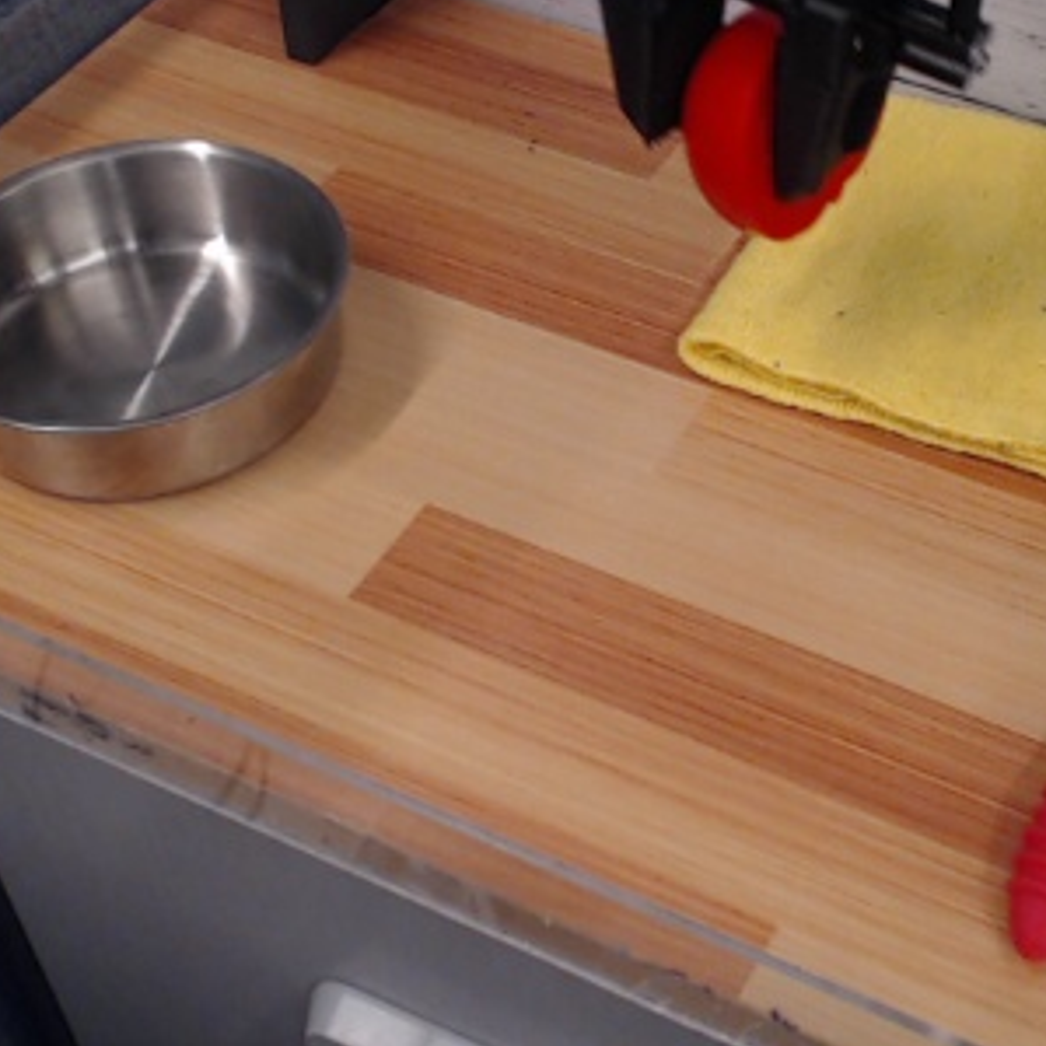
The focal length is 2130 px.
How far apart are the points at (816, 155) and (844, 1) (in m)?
0.036
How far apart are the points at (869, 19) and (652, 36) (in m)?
0.053
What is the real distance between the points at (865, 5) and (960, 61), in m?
0.021
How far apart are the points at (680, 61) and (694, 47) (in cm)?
0.5
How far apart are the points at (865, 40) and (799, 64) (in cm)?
1.5
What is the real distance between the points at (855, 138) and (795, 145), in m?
0.024
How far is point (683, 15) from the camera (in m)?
0.442
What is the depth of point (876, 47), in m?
0.412
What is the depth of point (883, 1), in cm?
40.5
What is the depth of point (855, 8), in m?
0.401
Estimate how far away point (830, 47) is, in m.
0.406
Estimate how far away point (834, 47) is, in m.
0.405
